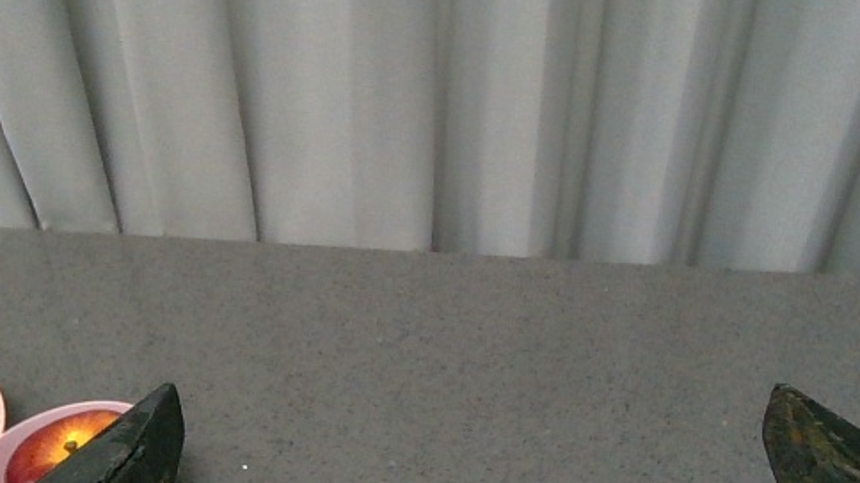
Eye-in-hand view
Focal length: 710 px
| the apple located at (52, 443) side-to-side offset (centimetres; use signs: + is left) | 21 |
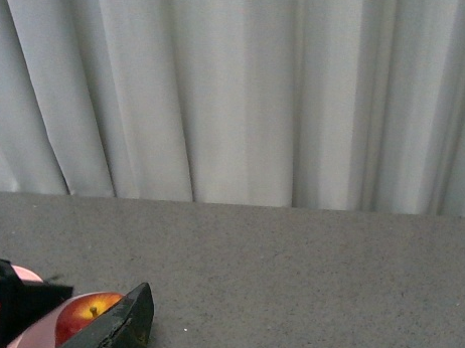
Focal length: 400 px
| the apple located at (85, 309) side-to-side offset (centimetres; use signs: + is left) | 20 |
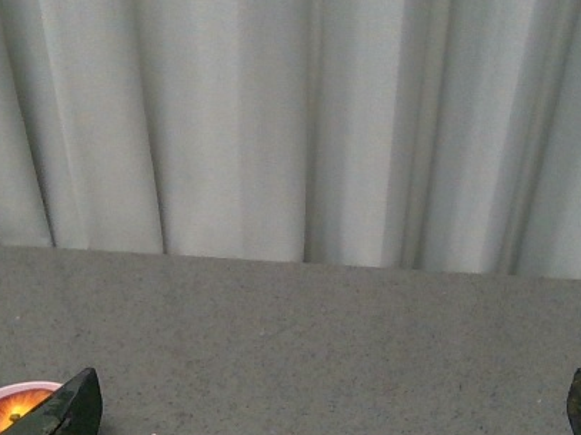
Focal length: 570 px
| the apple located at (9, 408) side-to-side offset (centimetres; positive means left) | 21 |
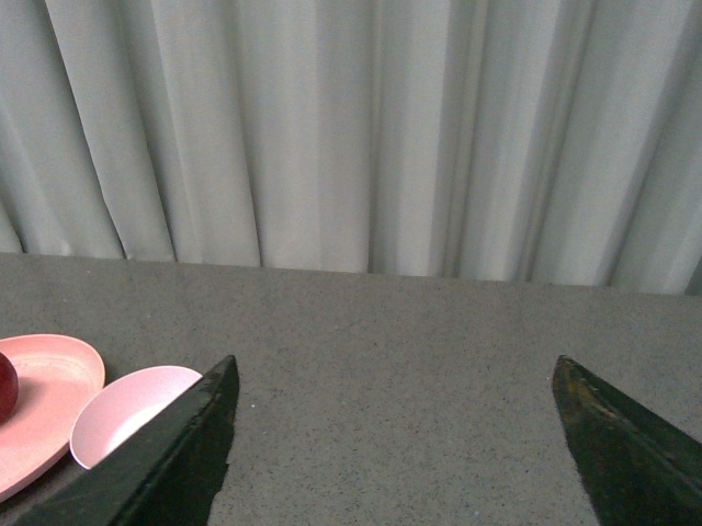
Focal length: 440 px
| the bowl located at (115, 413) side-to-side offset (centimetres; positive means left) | 23 |
